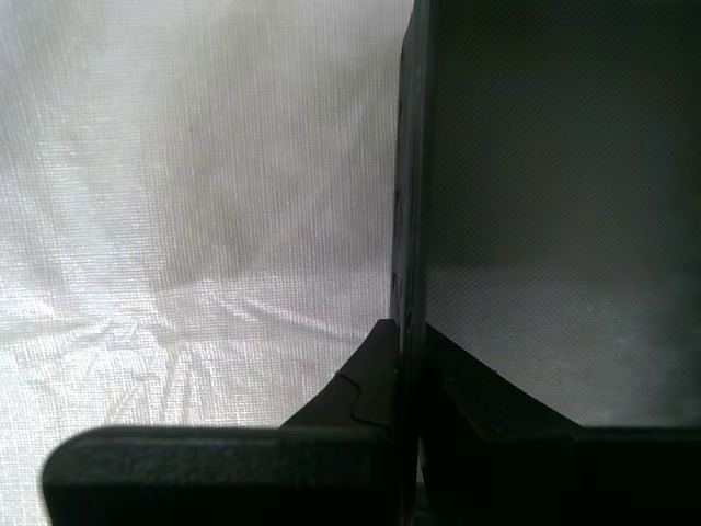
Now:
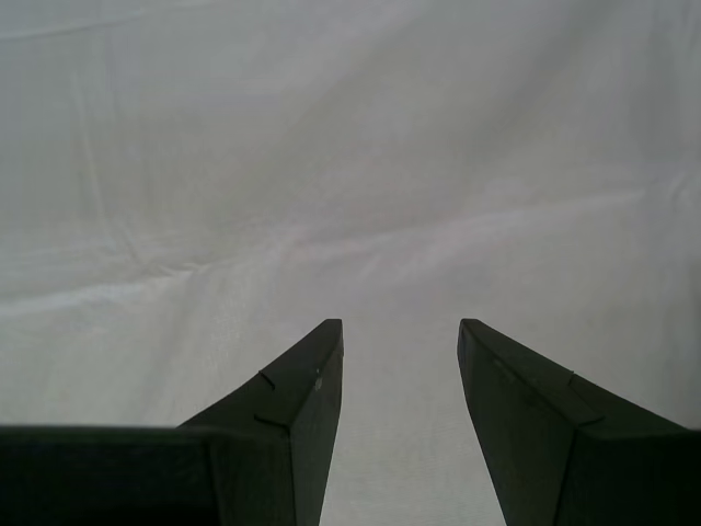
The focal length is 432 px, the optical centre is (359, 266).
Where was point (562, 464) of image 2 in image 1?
on the gripper
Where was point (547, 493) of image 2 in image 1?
on the gripper
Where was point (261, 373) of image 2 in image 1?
on the gripper
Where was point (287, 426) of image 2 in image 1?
on the gripper
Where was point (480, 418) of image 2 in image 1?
on the gripper
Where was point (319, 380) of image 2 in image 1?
on the gripper
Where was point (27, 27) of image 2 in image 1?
out of view
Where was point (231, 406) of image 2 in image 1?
on the gripper
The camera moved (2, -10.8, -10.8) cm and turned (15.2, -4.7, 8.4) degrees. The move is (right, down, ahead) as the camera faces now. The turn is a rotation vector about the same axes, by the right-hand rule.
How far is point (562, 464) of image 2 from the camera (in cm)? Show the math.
In image 1: it moves with the camera, so can't triangulate
Estimated depth ≈ 6.0 cm
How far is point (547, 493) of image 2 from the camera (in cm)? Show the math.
In image 1: it moves with the camera, so can't triangulate
Estimated depth ≈ 6.5 cm
